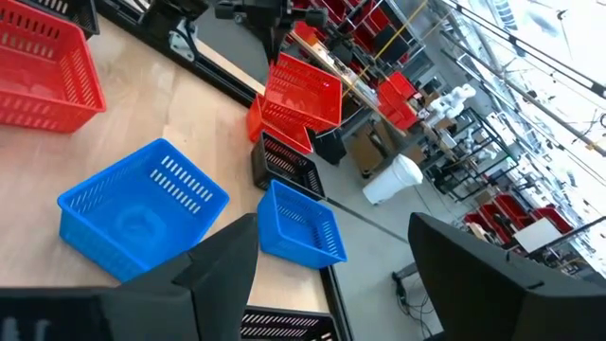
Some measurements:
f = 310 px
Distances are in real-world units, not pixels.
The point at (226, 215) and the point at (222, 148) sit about 0.15 m from each other.
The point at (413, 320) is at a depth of 2.41 m.
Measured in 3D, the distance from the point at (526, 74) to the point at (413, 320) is 3.86 m.
